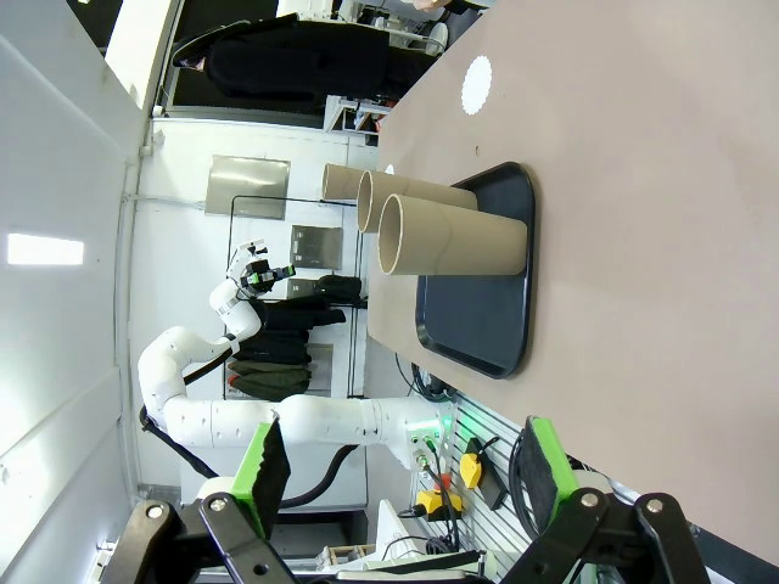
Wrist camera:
With the gripper opened to 2 inches, will the cup near (429, 237) fit between the fingers?
a: Yes b: No
Answer: b
longest dimension the cup near (429, 237)
a: 14 inches b: 3 inches c: 30 inches d: 7 inches
Answer: d
From this vantage point, how far off is the black tray?
a: 24 inches b: 16 inches
Answer: a
Say how far the black tray near (471, 316) is from the cup near (429, 237).
a: 8 inches b: 13 inches c: 21 inches
Answer: a
